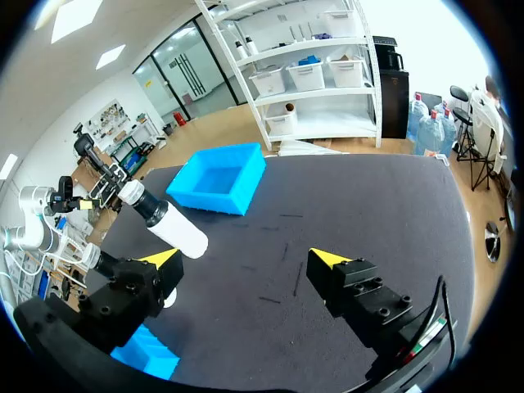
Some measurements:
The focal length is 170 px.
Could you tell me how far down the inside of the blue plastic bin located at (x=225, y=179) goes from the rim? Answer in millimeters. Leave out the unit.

71

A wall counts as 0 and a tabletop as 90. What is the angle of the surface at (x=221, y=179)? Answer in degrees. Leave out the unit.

89

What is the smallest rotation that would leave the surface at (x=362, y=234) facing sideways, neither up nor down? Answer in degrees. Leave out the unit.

90

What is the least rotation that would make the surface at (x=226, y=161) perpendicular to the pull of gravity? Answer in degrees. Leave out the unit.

84

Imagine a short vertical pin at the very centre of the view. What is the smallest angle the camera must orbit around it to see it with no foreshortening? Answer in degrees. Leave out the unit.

46

